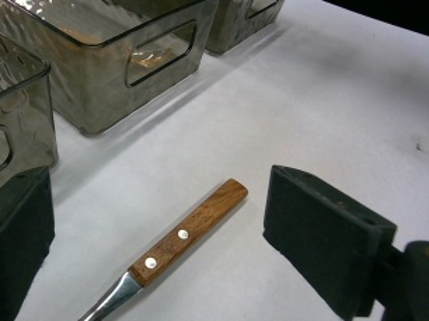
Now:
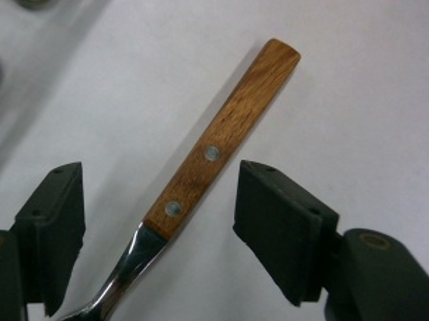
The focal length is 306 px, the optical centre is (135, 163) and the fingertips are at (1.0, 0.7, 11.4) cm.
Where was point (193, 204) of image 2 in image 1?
[166, 263]
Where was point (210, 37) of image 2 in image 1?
[193, 172]
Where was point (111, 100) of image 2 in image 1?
[123, 194]
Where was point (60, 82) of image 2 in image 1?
[93, 177]
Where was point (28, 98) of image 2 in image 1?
[70, 182]
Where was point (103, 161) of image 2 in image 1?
[108, 230]
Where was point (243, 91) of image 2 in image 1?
[208, 202]
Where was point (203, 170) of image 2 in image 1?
[176, 243]
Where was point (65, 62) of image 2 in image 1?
[99, 167]
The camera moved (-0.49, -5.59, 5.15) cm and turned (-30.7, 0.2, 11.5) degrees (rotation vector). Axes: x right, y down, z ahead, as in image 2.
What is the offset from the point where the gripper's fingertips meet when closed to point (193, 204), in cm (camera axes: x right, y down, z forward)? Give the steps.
Same point in image 1: (166, 263)
Lens distortion: small
Corrected for the turn = (166, 263) rotated by (30.7, -0.2, -11.5) degrees = (167, 88)
Shift in y = 88 - 204 = -116 px
Pixels from centre = 88 - 163 = -75 px
Depth = (focal length * move down - pixels from centre * move ahead) / shift = (306 * (-5.59) - (-75) * 5.15) / (-116) = (-1710.54 - (-386.25)) / (-116) = -1324.29 / (-116) = 11.4 cm
Right of the camera = (x - centre x) * depth / focal length = (193 - 135) * 11.4 / 306 = 2.2 cm
Down from the camera = (y - centre y) * depth / focal length = (204 - 163) * 11.4 / 306 = 1.5 cm
From the fingertips = (right, down, depth) - fingertips = (2.2, 1.5, 11.4) - (1.0, 0.7, 11.4) = (1.2, 0.8, 0.0) cm
Would the fingertips close on that exact spot? yes
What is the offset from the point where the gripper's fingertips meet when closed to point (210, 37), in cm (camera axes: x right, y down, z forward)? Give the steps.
Same point in image 1: (193, 172)
Lens distortion: small
Corrected for the turn = (193, 172) rotated by (30.7, -0.2, -11.5) degrees = (183, -20)
Shift in y = -20 - 37 = -57 px
Pixels from centre = -20 - 163 = -183 px
Depth = (focal length * move down - pixels from centre * move ahead) / shift = (306 * (-5.59) - (-183) * 5.15) / (-57) = (-1710.54 - (-942.45)) / (-57) = -768.09 / (-57) = 13.5 cm
Right of the camera = (x - centre x) * depth / focal length = (210 - 135) * 13.5 / 306 = 3.3 cm
Down from the camera = (y - centre y) * depth / focal length = (37 - 163) * 13.5 / 306 = -5.6 cm
From the fingertips = (right, down, depth) - fingertips = (3.3, -5.6, 13.5) - (1.0, 0.7, 11.4) = (2.3, -6.3, 2.1) cm
Would the fingertips close on that exact spot? no
